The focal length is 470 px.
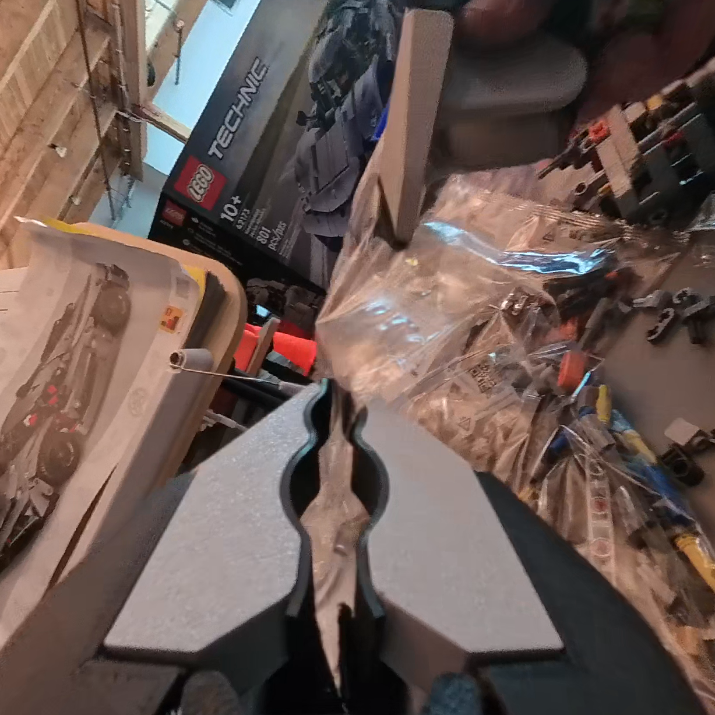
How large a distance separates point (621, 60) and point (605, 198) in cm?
11.3

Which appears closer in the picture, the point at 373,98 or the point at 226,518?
the point at 226,518

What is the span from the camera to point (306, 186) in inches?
21.01

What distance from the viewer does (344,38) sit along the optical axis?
57.7cm

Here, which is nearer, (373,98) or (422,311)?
(422,311)

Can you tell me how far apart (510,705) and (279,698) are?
9.11 inches

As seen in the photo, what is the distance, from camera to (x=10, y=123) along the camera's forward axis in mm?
4963

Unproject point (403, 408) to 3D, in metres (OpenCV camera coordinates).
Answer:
(0.027, 0.035, 0.294)

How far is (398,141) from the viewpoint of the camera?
16.4 centimetres

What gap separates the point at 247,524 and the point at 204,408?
24.5cm

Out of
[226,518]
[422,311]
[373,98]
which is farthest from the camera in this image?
[373,98]

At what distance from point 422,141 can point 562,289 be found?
0.462 ft

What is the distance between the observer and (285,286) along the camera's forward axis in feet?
1.737

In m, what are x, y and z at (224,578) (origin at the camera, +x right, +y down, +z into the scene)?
(-0.021, 0.035, 0.067)

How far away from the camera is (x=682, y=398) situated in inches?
7.47

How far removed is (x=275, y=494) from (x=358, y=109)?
22.38 inches

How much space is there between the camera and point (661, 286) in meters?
0.231

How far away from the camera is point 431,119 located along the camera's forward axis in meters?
0.161

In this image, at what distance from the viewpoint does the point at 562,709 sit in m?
0.052

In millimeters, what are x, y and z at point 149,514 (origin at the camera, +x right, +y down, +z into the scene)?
(-38, 29, 79)

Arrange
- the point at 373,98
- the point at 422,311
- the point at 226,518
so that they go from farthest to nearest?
the point at 373,98 → the point at 422,311 → the point at 226,518

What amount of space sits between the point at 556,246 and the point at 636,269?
0.156 ft
